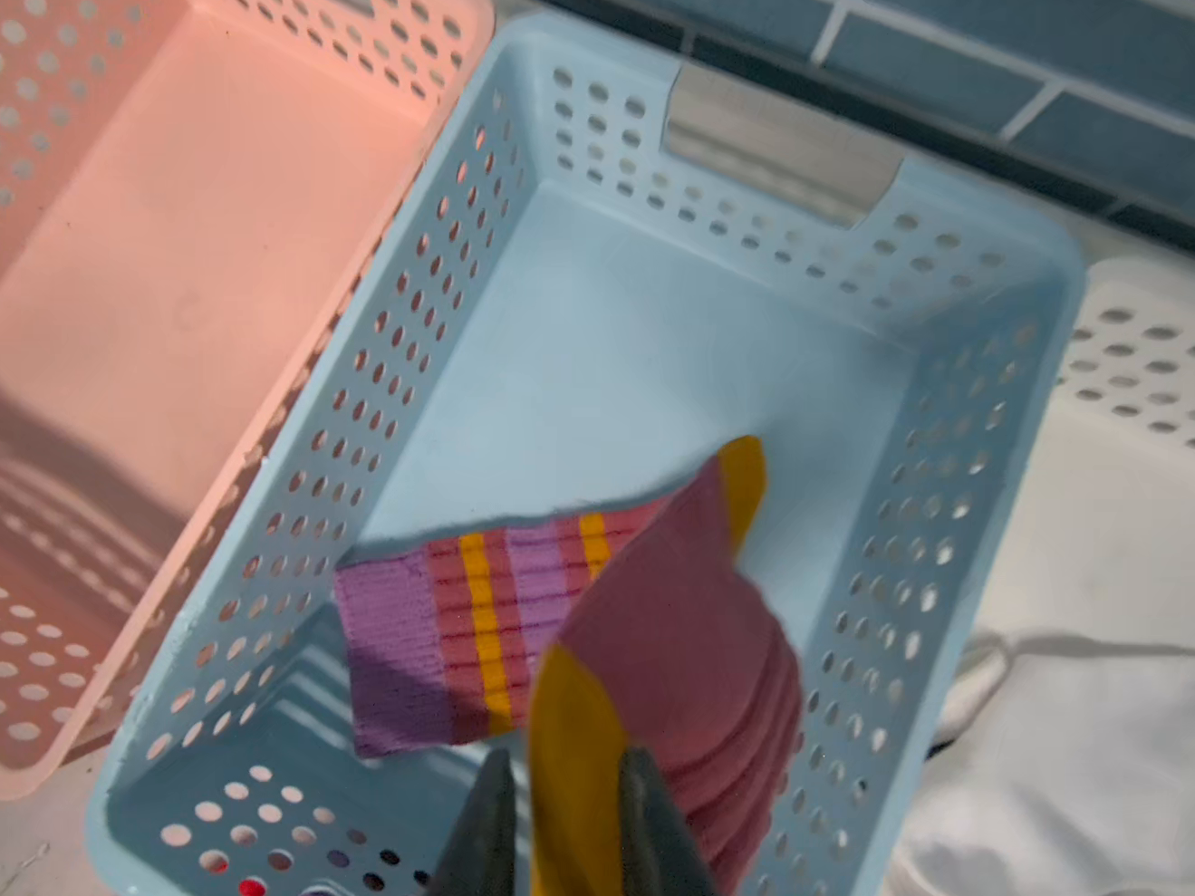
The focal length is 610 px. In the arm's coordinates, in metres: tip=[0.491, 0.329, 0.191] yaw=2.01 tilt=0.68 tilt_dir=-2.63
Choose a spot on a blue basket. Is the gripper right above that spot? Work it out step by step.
Blue basket: at (600, 312)
Going straight down, the gripper lands at: (573, 645)
Gap right in the image ≈ 0.012 m
Gap up in the image ≈ 0.138 m
Image right, in the arm's axes = (cos(yaw), sin(yaw)) = (cos(2.01), sin(2.01)) = (-0.425, 0.905)
Image up, in the arm's axes = (-sin(yaw), cos(yaw)) = (-0.905, -0.425)
Move = gap right × image right + gap up × image up = 0.012 × (-0.425, 0.905) + 0.138 × (-0.905, -0.425) = (-0.130, -0.048) m
Goal = tip + move = (0.491, 0.329) + (-0.130, -0.048) = (0.361, 0.281) m
Distance to move = √((-0.130)² + (-0.048)²) = 0.139 m
Lined up (within 0.02 m)? 0.139 ≥ 0.02, so no
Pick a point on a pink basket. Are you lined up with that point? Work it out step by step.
Pink basket: at (38, 274)
Going straight down, the gripper lands at: (573, 645)
Gap right in the image ≈ -0.262 m
Gap up in the image ≈ 0.157 m
Image right, in the arm's axes = (cos(yaw), sin(yaw)) = (cos(2.01), sin(2.01)) = (-0.425, 0.905)
Image up, in the arm's axes = (-sin(yaw), cos(yaw)) = (-0.905, -0.425)
Move = gap right × image right + gap up × image up = -0.262 × (-0.425, 0.905) + 0.157 × (-0.905, -0.425) = (-0.031, -0.304) m
Goal = tip + move = (0.491, 0.329) + (-0.031, -0.304) = (0.460, 0.025) m
Distance to move = √((-0.031)² + (-0.304)²) = 0.306 m
Lined up (within 0.02 m)? 0.306 ≥ 0.02, so no
